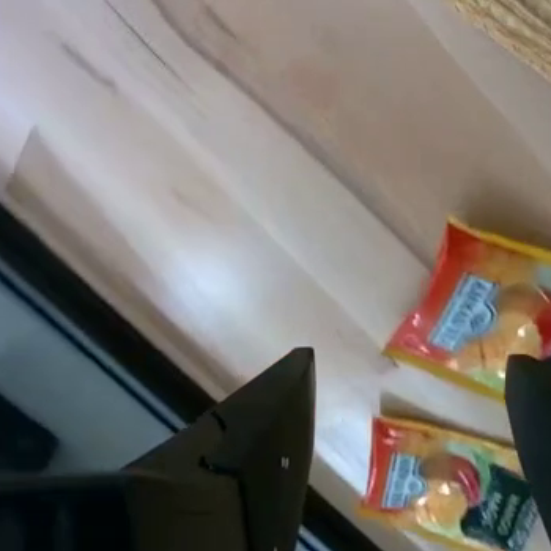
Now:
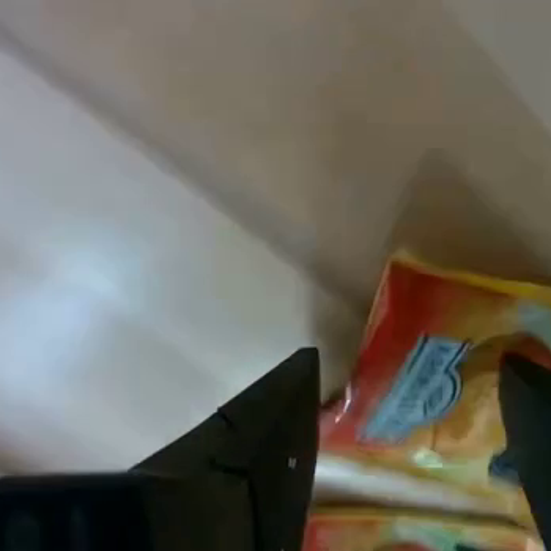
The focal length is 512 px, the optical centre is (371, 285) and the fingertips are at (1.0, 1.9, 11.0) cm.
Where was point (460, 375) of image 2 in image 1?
[495, 308]
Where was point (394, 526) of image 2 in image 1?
[445, 439]
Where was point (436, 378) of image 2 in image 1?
[478, 305]
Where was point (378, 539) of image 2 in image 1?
[433, 447]
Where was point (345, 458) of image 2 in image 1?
[414, 365]
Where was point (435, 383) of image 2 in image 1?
[477, 308]
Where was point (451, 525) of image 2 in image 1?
[486, 444]
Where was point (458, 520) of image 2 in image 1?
[492, 442]
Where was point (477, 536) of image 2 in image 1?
[505, 456]
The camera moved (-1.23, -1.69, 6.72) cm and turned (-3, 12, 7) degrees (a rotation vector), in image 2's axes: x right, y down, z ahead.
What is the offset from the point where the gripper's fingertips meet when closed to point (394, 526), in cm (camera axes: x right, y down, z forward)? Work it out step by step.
In image 1: (445, 439)
Lens distortion: small
With the camera's turn undone = (445, 439) rotated by (3, -12, -7) degrees = (353, 405)
Disparity in y = 405 - 526 = -121 px
Pixels from centre = 405 - 285 = 120 px
Depth = (focal length · move down - pixels from centre · move ahead) / disparity = (512 · (-1.69) - 120 · 6.72) / (-121) = (-865.28 - 806.4) / (-121) = -1671.68 / (-121) = 13.8 cm
Right of the camera = (x - centre x) · depth / focal length = (394 - 371) · 13.8 / 512 = 0.6 cm
Down from the camera = (y - centre y) · depth / focal length = (526 - 285) · 13.8 / 512 = 6.5 cm
Offset = (right, down, depth) - fingertips = (0.6, 6.5, 13.8) - (1.0, 1.9, 11.0) = (-0.4, 4.6, 2.8) cm
Between the fingers? no
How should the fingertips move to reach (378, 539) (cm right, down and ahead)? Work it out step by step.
In image 1: (433, 447)
Lens distortion: small
With the camera's turn undone = (433, 447) rotated by (3, -12, -7) degrees = (343, 415)
Disparity in y = 415 - 539 = -124 px
Pixels from centre = 415 - 285 = 130 px
Depth = (focal length · move down - pixels from centre · move ahead) / disparity = (512 · (-1.69) - 130 · 6.72) / (-124) = (-865.28 - 873.6) / (-124) = -1738.88 / (-124) = 14.0 cm
Right of the camera = (x - centre x) · depth / focal length = (378 - 371) · 14.0 / 512 = 0.2 cm
Down from the camera = (y - centre y) · depth / focal length = (539 - 285) · 14.0 / 512 = 6.9 cm
Offset = (right, down, depth) - fingertips = (0.2, 6.9, 14.0) - (1.0, 1.9, 11.0) = (-0.8, 5.0, 3.0) cm
Between the fingers? no
